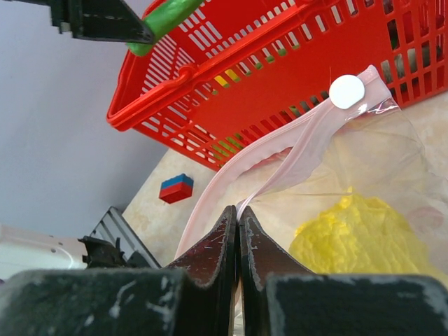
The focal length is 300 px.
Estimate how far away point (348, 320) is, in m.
0.030
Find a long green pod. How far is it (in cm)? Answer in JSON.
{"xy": [163, 19], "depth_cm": 34.7}
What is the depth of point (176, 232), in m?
0.584
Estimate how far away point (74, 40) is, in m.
0.620
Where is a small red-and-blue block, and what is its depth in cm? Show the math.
Position in the image: (176, 187)
Opposite edges: (159, 194), (192, 183)
Apparent size = sqrt((192 - 159)^2 + (194 - 183)^2) = 35 px
Physical size ≈ 7.2 cm
Distance from the camera = focal length * physical size / apparent size = 300 * 7.2 / 35 = 61.7 cm
